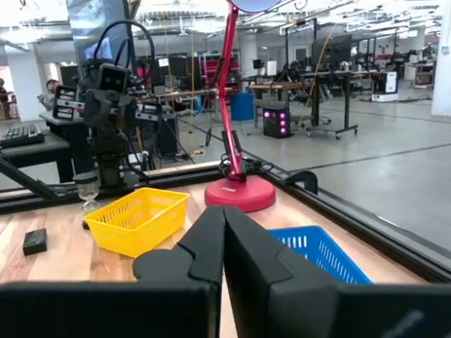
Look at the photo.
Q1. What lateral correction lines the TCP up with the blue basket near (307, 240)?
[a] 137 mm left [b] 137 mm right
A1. [b]

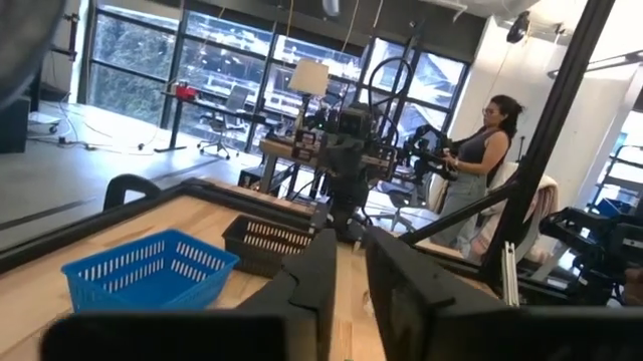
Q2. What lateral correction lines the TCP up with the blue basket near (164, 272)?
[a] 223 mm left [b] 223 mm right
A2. [a]

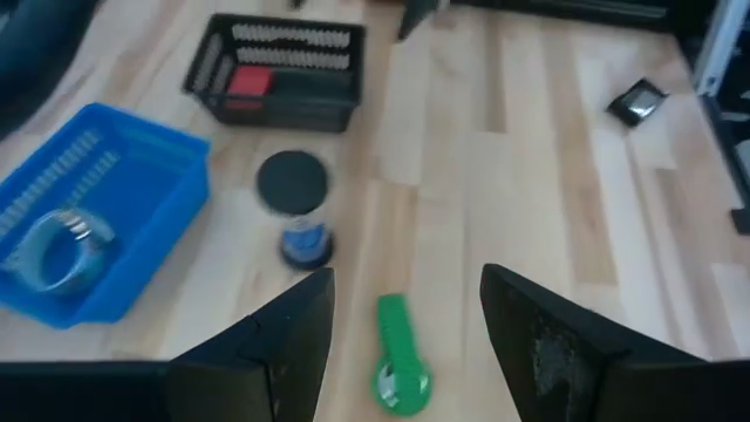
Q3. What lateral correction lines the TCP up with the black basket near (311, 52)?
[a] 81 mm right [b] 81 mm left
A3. [b]

